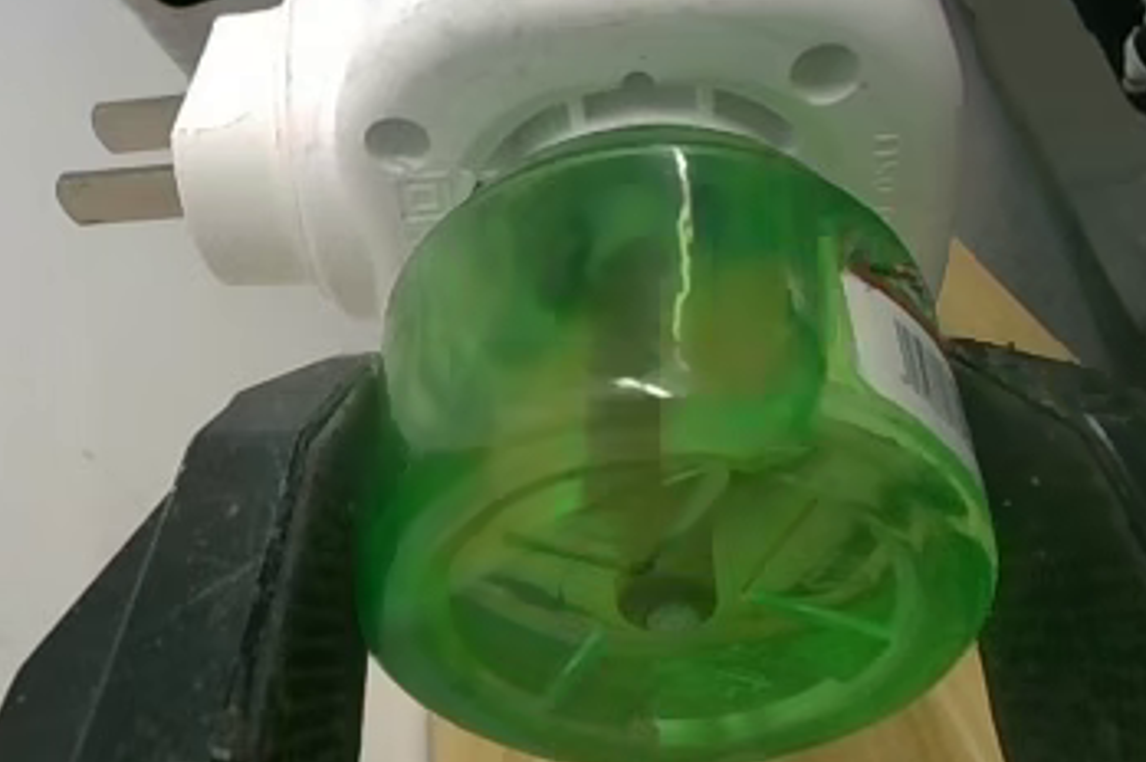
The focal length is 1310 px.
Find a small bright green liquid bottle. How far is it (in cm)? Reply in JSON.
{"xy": [681, 527], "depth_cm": 7.9}
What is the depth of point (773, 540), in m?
0.08
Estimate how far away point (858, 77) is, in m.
0.10
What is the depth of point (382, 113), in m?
0.10
